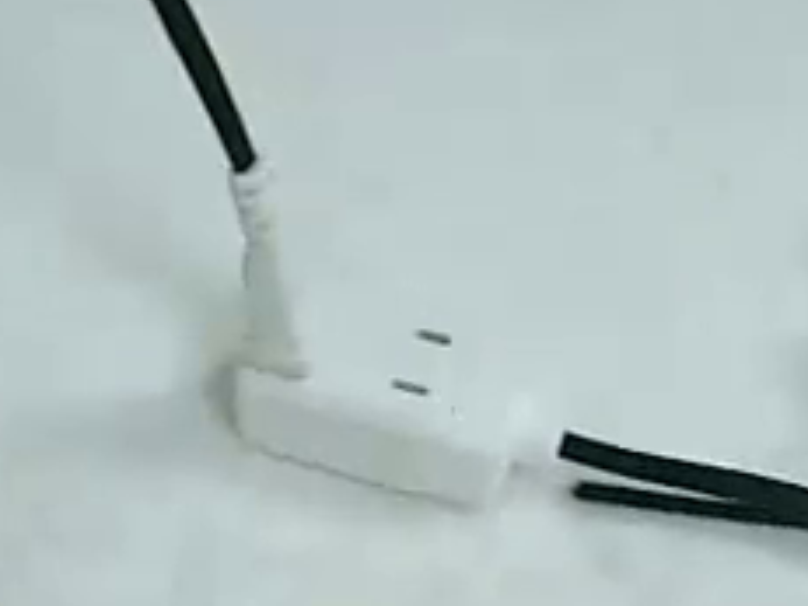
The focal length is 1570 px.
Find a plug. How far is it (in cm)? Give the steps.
Position in the image: (400, 408)
Endpoints: (244, 366), (526, 437)
Span in pixels = √((526 - 244)² + (437 - 366)²) = 291 px
True span ≈ 5.3 cm
Depth = focal length · true span / span in pixels = 1570 · 5.3 / 291 = 28.6 cm
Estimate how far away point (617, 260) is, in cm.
31.4
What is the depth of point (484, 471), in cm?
27.9
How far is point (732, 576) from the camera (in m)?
0.269
